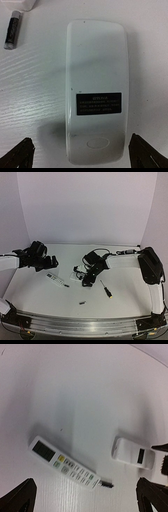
* **the keypad remote located at <64, 463> lateral side:** left
* **gripper advance to level with the keypad remote located at <64, 463> (cm):** 9.6
